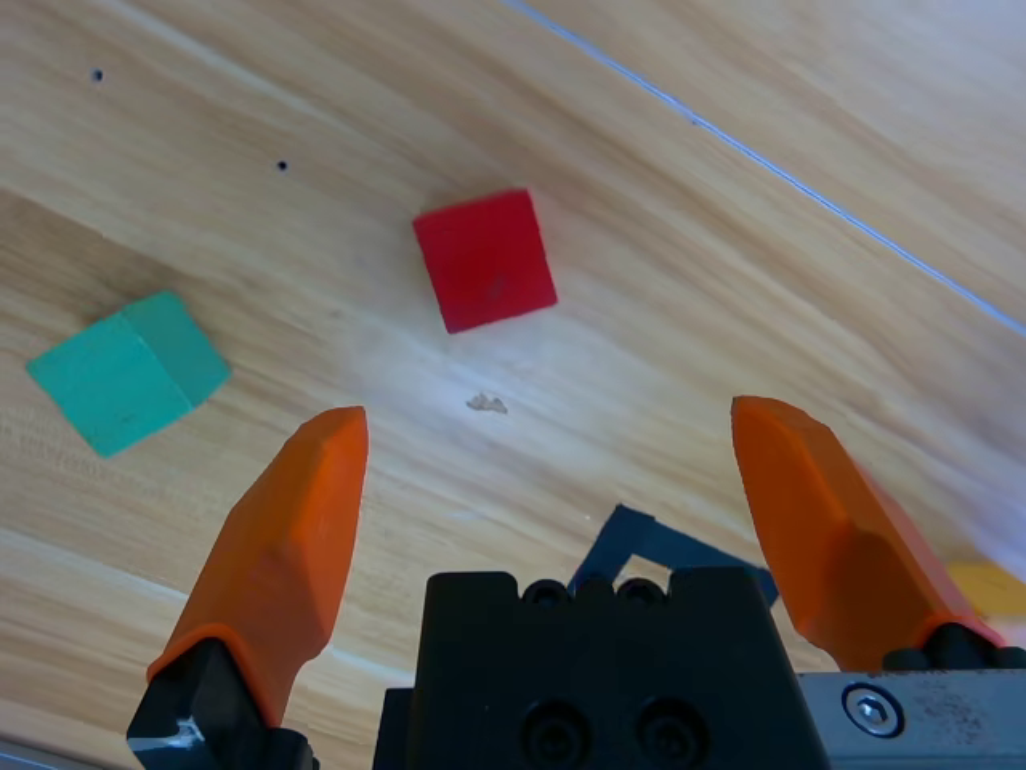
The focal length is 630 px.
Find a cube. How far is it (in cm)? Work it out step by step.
Pixel: (133, 372)
Opposite edges: (100, 322), (162, 426)
Size in the image = sqrt((162 - 100)^2 + (426 - 322)^2) = 121 px
True size: about 4.0 cm
Distance from the camera = focal length * true size / size in the image = 630 * 4.0 / 121 = 20.8 cm
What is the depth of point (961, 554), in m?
0.316
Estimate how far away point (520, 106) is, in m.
0.233
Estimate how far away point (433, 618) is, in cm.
7.5
